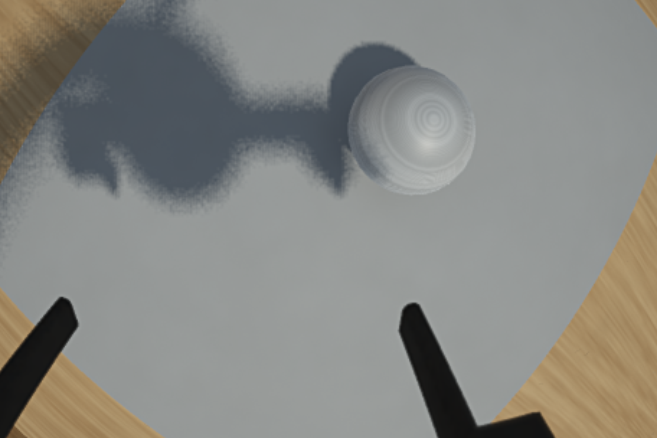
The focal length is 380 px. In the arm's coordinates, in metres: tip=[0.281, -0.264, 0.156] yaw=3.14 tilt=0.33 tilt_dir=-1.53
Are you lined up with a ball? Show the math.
Ball: pixel (411, 130)
Spot straight below the gripper: (253, 271)
Error right in the image: about 0.063 m
Error up in the image: about 0.061 m
Image right, in the arm's axes = (cos(yaw), sin(yaw)) = (cos(3.14), sin(3.14)) = (-1.000, 0.002)
Image up, in the arm's axes = (-sin(yaw), cos(yaw)) = (-0.002, -1.000)
Move = error right * image right + error up * image up = 0.063 * (-1.000, 0.002) + 0.061 * (-0.002, -1.000) = (-0.063, -0.061) m
Goal = tip + move = (0.281, -0.264) + (-0.063, -0.061) = (0.218, -0.325) m
Distance to move = sqrt((-0.063)^2 + (-0.061)^2) = 0.088 m
Lined up (within 0.02 m)? 0.088 >= 0.02, so no
